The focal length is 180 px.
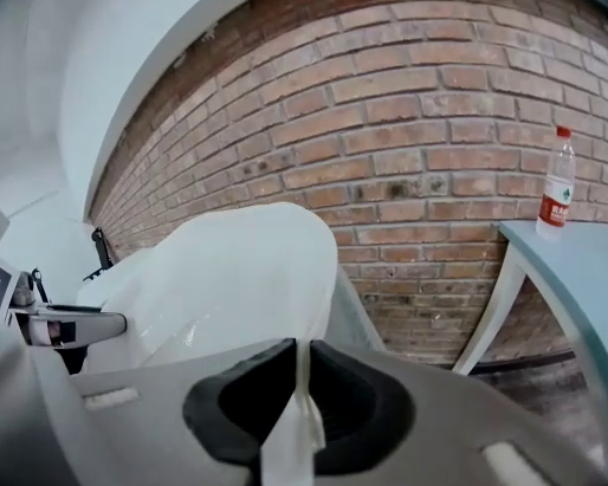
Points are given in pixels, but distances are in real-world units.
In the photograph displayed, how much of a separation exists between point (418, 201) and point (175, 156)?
0.843 metres

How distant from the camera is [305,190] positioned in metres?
0.477

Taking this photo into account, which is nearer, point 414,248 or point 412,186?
point 412,186

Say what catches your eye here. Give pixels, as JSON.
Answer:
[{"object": "cushion", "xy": [293, 439]}]

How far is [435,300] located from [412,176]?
0.389 metres

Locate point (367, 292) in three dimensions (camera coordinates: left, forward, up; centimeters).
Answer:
(-20.9, 55.9, -16.3)

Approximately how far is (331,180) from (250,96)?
12.71 inches

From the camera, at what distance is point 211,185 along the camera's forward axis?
58.4 centimetres

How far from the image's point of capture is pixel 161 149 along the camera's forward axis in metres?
0.593

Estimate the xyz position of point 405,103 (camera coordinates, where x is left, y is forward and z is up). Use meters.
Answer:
(-0.216, 0.300, 0.300)

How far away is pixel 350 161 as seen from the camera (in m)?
0.402

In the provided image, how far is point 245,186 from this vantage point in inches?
21.11

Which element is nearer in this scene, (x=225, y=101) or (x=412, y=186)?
(x=412, y=186)

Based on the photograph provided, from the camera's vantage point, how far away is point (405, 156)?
353 mm

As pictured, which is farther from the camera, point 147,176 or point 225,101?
point 147,176

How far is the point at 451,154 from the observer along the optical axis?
1.018 feet

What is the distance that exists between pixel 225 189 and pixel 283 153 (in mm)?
254

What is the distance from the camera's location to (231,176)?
0.539 metres
